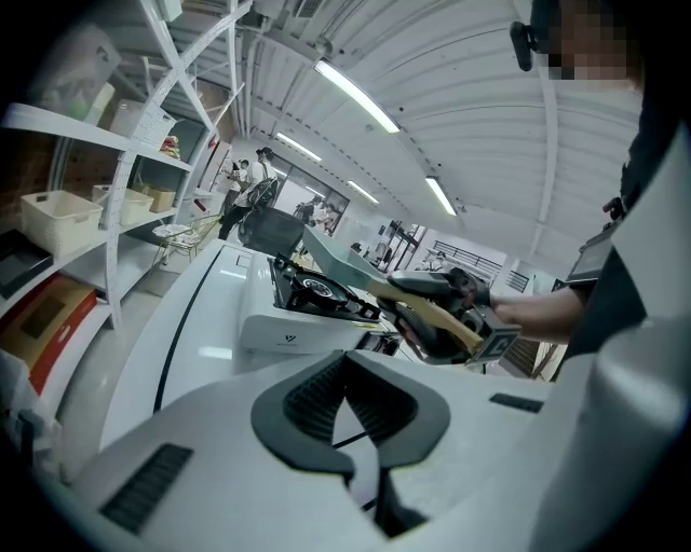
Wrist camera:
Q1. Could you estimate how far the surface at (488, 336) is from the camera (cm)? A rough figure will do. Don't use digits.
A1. fourteen centimetres

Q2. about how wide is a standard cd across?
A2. a standard cd is about 12 centimetres across.

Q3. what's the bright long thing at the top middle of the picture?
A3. a ceiling light

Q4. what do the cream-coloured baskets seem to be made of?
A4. they look like they're made of plastic.

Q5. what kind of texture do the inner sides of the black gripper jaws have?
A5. a ridged, bumpy texture

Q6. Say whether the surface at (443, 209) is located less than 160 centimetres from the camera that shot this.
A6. no

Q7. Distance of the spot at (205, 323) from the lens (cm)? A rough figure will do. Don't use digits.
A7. twenty centimetres

